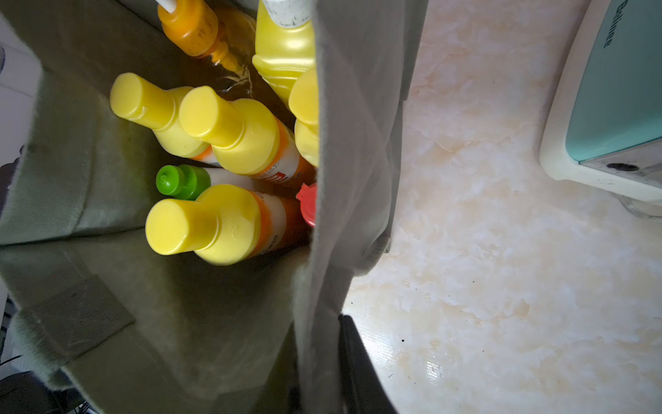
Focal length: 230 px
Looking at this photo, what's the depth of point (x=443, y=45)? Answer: 32.9 cm
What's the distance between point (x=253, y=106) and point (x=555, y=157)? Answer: 33.0 cm
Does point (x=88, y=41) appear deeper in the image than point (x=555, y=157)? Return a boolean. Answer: False
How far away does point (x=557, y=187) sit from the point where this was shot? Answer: 28.7 cm
